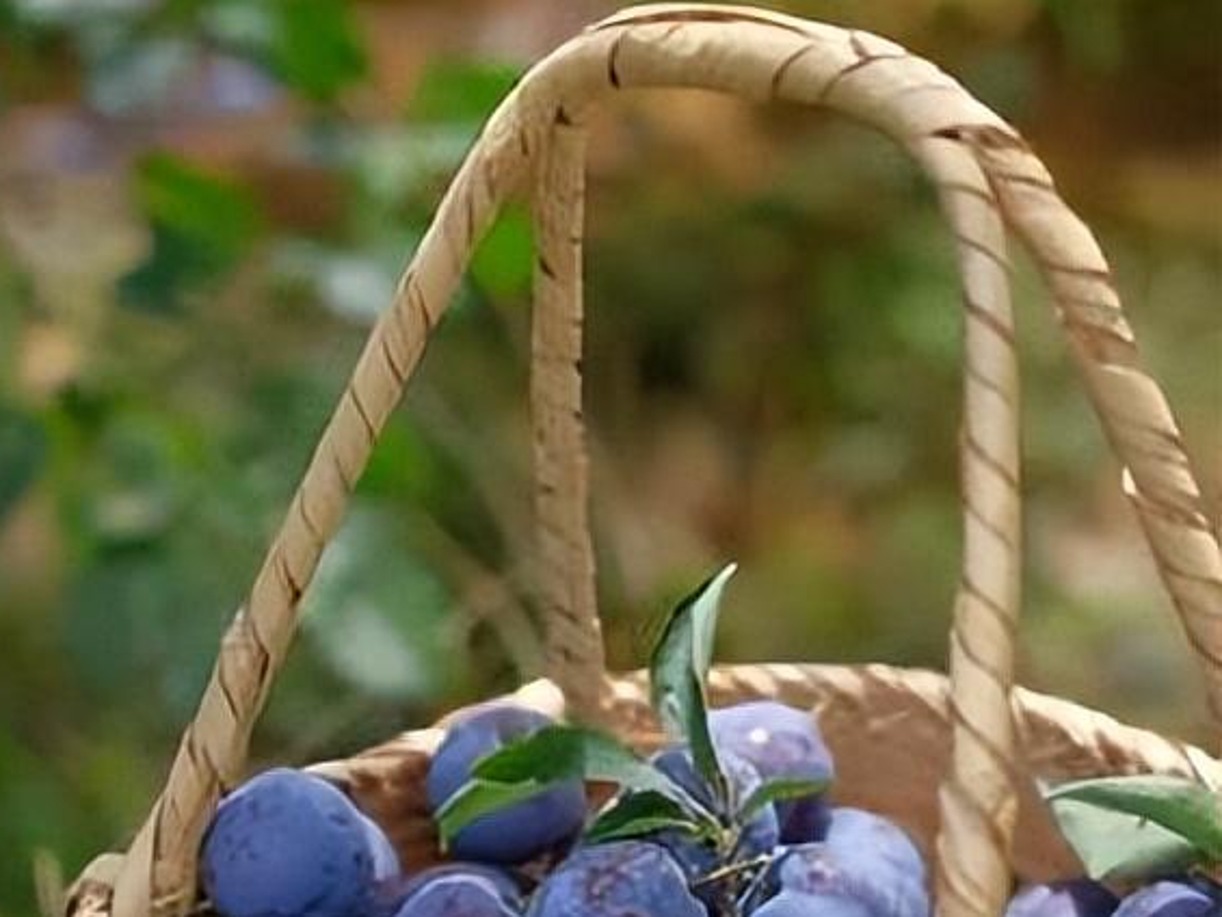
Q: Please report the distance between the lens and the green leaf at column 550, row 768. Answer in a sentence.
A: It's 1.003 m away.
